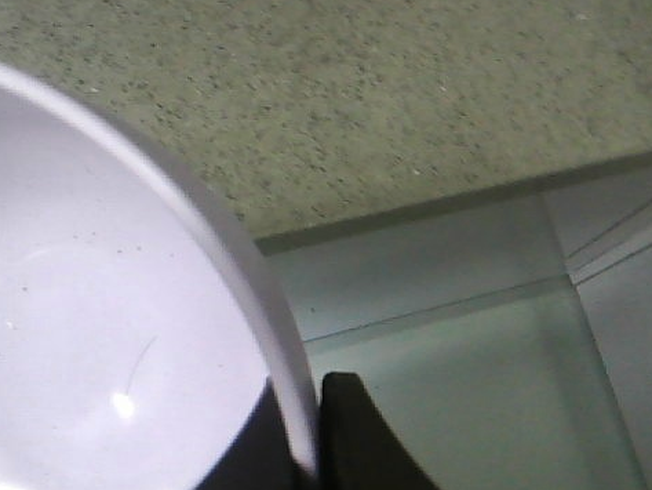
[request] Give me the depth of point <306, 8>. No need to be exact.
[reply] 40cm.
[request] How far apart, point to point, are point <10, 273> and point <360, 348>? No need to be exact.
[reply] 103cm.
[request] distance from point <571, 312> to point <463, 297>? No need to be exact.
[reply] 21cm.
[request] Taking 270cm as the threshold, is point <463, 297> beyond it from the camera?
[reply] No.
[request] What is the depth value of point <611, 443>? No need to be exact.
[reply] 111cm.
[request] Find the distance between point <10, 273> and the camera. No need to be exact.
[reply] 16cm.
